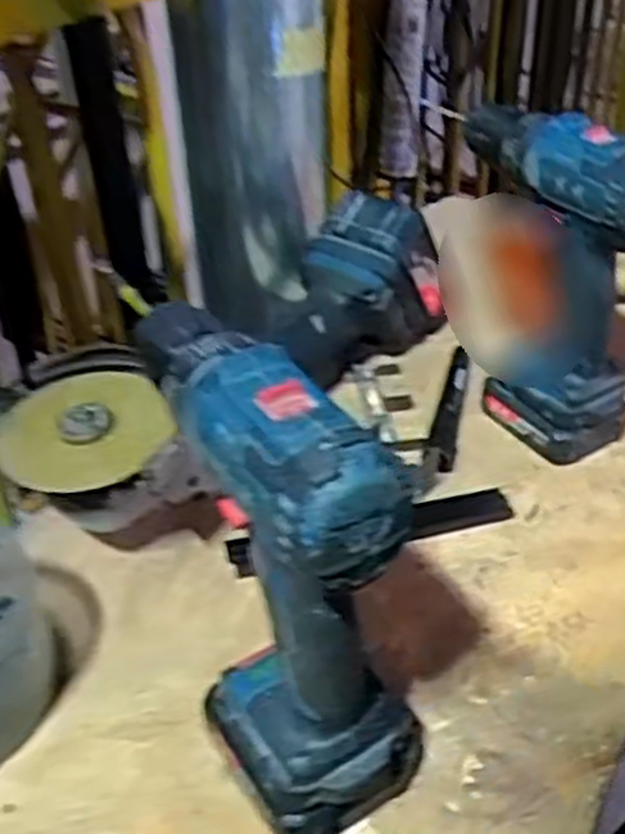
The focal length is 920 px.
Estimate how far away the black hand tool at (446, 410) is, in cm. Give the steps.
Edge pixels: (457, 347), (437, 471)
Physical size across the view ≈ 9.1 cm
Size in pixels = √((457 − 437)² + (471 − 347)²) = 126 px
Depth = focal length × physical size / size in pixels = 920 × 9.1 / 126 = 66.4 cm
